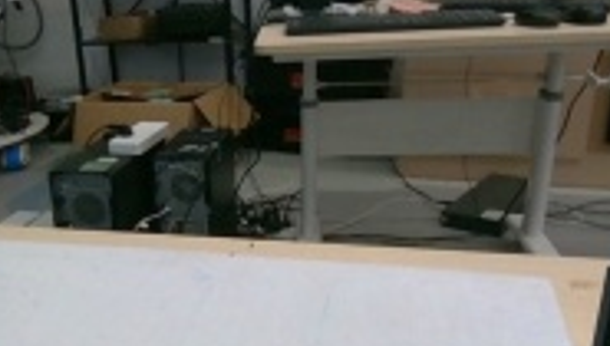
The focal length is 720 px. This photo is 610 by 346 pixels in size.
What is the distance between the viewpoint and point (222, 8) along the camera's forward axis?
10.569ft

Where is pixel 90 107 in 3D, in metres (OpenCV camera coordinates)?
(-0.822, -0.256, 2.710)

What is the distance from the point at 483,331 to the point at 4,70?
11.864 feet

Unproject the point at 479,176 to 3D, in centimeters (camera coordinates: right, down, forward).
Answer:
(60.6, 2.1, 271.1)

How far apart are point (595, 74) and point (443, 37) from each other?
1203 millimetres

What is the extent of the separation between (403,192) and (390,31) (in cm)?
113.6

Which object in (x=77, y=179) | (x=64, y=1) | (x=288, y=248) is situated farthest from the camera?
(x=64, y=1)

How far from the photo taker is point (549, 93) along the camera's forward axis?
1.911 meters

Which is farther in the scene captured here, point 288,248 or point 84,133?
point 84,133

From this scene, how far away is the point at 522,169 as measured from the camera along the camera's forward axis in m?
2.679

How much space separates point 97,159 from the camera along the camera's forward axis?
1731 mm

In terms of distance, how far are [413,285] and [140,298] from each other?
16.5 centimetres

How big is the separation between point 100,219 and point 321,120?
634mm

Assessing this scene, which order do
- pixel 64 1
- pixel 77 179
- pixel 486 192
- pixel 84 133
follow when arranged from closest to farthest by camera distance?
pixel 77 179 → pixel 486 192 → pixel 84 133 → pixel 64 1

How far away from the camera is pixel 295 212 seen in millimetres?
2298

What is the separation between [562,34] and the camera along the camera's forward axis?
145.0cm

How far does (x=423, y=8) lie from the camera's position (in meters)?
1.801

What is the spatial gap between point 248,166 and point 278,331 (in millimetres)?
2426

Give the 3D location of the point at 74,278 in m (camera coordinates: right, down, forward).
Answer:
(-0.150, 0.068, 0.447)

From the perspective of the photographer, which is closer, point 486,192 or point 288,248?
point 288,248

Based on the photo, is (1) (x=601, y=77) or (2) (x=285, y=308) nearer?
(2) (x=285, y=308)

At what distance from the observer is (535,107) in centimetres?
196.7

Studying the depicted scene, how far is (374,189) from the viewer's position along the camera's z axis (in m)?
2.641
